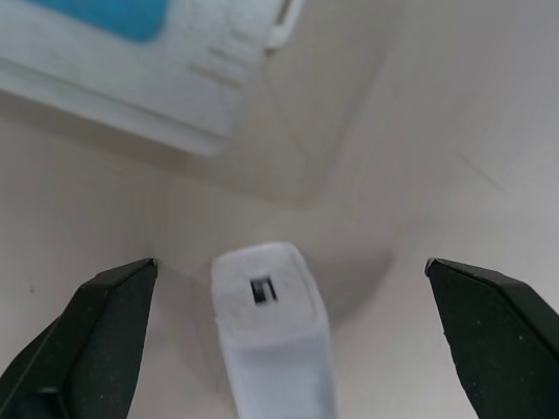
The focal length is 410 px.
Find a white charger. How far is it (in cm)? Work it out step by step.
Location: (271, 319)
Edges: (228, 375), (330, 352)
Apparent size = sqrt((330 - 228)^2 + (375 - 352)^2) = 105 px
Physical size: about 2.3 cm
Distance from the camera = focal length * physical size / apparent size = 410 * 2.3 / 105 = 9.0 cm
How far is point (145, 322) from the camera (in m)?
0.095
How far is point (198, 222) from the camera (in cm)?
10.0
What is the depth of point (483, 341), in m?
0.080
